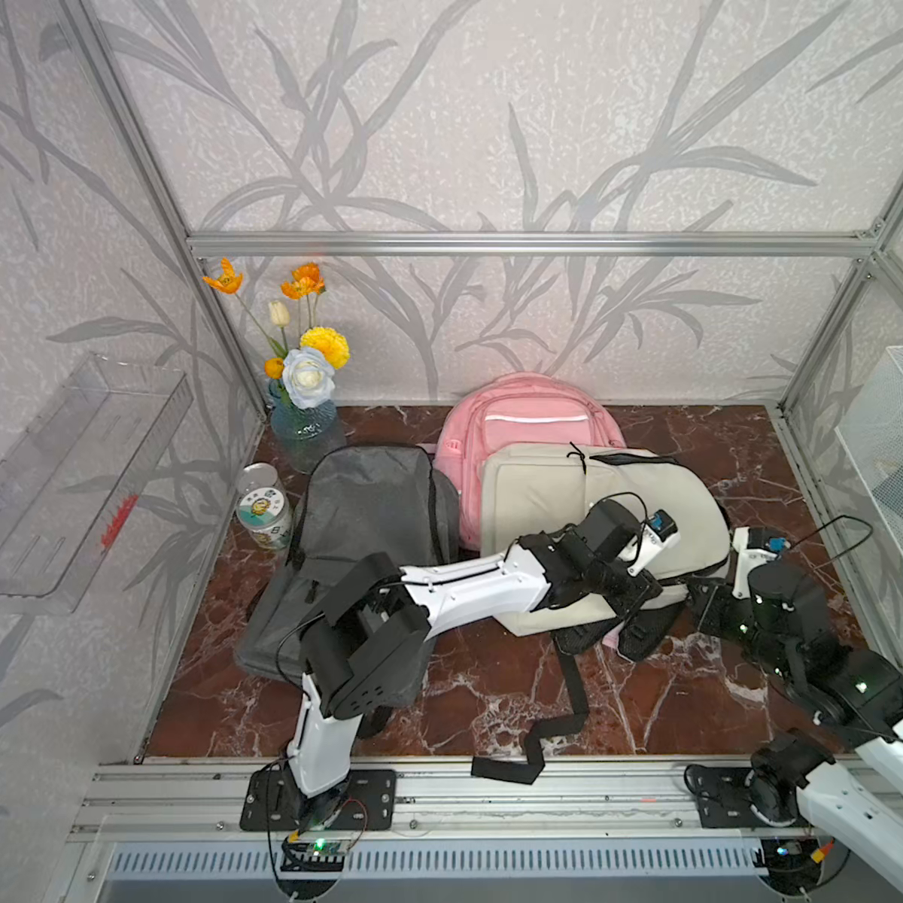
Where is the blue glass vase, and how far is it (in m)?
(291, 421), 1.035 m
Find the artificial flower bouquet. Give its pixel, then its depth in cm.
(305, 363), 82.0 cm
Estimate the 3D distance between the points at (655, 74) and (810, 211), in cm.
36.3
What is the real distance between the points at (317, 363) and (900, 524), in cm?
87.1
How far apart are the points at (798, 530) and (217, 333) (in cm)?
117.7
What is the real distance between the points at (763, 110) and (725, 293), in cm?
31.9
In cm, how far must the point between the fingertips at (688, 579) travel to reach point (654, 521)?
10.7
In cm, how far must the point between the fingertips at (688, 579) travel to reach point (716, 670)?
20.6
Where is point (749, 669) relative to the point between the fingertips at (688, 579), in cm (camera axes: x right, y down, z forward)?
12.8, 16.3, 9.7
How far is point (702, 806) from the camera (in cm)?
74.2
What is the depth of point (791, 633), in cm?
55.5
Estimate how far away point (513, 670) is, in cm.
87.0
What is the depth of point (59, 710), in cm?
71.5
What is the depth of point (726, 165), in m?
0.889
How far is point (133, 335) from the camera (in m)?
0.864
